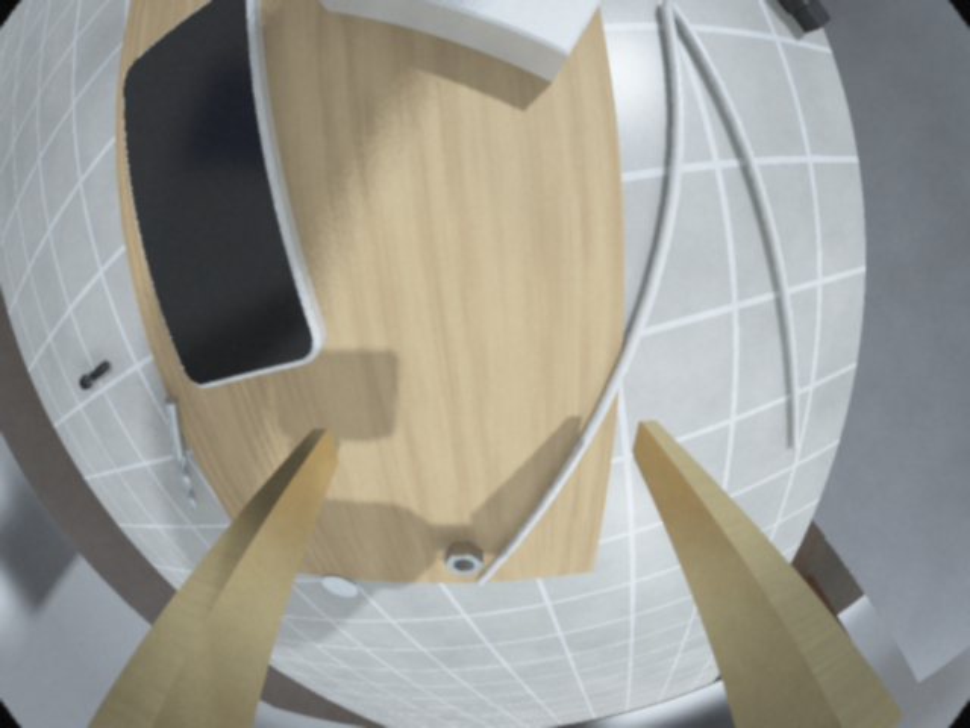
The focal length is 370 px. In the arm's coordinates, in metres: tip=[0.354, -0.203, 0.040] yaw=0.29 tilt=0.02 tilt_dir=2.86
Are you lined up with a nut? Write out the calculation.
Nut: pixel (464, 552)
Going straight down, the gripper lands at: (484, 389)
Error right in the image ≈ -0.011 m
Error up in the image ≈ -0.081 m
Image right, in the arm's axes = (cos(yaw), sin(yaw)) = (cos(0.29), sin(0.29)) = (0.958, 0.286)
Image up, in the arm's axes = (-sin(yaw), cos(yaw)) = (-0.286, 0.958)
Move = error right × image right + error up × image up = -0.011 × (0.958, 0.286) + (-0.081) × (-0.286, 0.958) = (0.013, -0.081) m
Goal = tip + move = (0.354, -0.203) + (0.013, -0.081) = (0.367, -0.284) m
Distance to move = √(0.013² + (-0.081)²) = 0.082 m
Lined up (within 0.02 m)? 0.082 ≥ 0.02, so no
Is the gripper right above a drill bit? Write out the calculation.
Drill bit: pixel (179, 446)
Going straight down, the gripper lands at: (484, 389)
Error right in the image ≈ -0.151 m
Error up in the image ≈ -0.030 m
Image right, in the arm's axes = (cos(yaw), sin(yaw)) = (cos(0.29), sin(0.29)) = (0.958, 0.286)
Image up, in the arm's axes = (-sin(yaw), cos(yaw)) = (-0.286, 0.958)
Move = error right × image right + error up × image up = -0.151 × (0.958, 0.286) + (-0.030) × (-0.286, 0.958) = (-0.136, -0.072) m
Goal = tip + move = (0.354, -0.203) + (-0.136, -0.072) = (0.218, -0.275) m
Distance to move = √((-0.136)² + (-0.072)²) = 0.154 m
Lined up (within 0.02 m)? 0.154 ≥ 0.02, so no
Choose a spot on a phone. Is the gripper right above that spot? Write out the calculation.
Phone: pixel (217, 199)
Going straight down, the gripper lands at: (484, 389)
Error right in the image ≈ -0.087 m
Error up in the image ≈ 0.074 m
Image right, in the arm's axes = (cos(yaw), sin(yaw)) = (cos(0.29), sin(0.29)) = (0.958, 0.286)
Image up, in the arm's axes = (-sin(yaw), cos(yaw)) = (-0.286, 0.958)
Move = error right × image right + error up × image up = -0.087 × (0.958, 0.286) + 0.074 × (-0.286, 0.958) = (-0.105, 0.046) m
Goal = tip + move = (0.354, -0.203) + (-0.105, 0.046) = (0.249, -0.157) m
Distance to move = √((-0.105)² + 0.046²) = 0.115 m
Lined up (within 0.02 m)? 0.115 ≥ 0.02, so no
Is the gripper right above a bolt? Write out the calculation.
Bolt: pixel (93, 375)
Going straight down, the gripper lands at: (484, 389)
Error right in the image ≈ -0.214 m
Error up in the image ≈ 0.009 m
Image right, in the arm's axes = (cos(yaw), sin(yaw)) = (cos(0.29), sin(0.29)) = (0.958, 0.286)
Image up, in the arm's axes = (-sin(yaw), cos(yaw)) = (-0.286, 0.958)
Move = error right × image right + error up × image up = -0.214 × (0.958, 0.286) + 0.009 × (-0.286, 0.958) = (-0.208, -0.053) m
Goal = tip + move = (0.354, -0.203) + (-0.208, -0.053) = (0.146, -0.256) m
Distance to move = √((-0.208)² + (-0.053)²) = 0.215 m
Lined up (within 0.02 m)? 0.215 ≥ 0.02, so no
